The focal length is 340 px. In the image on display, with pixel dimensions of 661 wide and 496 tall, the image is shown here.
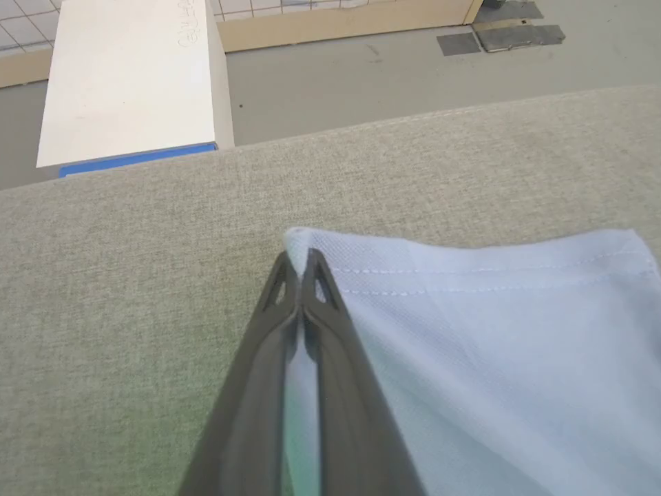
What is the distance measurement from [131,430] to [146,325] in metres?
0.03

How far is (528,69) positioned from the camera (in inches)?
23.77

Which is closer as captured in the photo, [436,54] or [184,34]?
[184,34]

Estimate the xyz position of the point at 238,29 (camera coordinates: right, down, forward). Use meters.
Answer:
(-0.145, -0.347, 0.509)

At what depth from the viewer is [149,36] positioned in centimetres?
37.6

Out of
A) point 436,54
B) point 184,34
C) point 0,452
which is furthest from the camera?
point 436,54

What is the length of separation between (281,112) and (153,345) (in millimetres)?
498

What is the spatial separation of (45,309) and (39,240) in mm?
30

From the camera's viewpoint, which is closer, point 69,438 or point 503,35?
point 69,438

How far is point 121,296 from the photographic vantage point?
0.11 metres

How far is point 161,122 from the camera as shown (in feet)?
1.09

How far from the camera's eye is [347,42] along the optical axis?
0.57 meters

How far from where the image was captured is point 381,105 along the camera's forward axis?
555 mm

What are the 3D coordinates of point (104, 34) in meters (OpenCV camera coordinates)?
(-0.278, -0.264, 0.373)

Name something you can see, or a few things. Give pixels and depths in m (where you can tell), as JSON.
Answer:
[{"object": "shirt", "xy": [503, 331]}, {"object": "white board", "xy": [131, 76], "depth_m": 0.353}]

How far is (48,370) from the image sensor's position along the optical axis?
0.314 feet

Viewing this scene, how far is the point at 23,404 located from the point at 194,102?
33.3 centimetres

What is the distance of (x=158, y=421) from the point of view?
95 millimetres
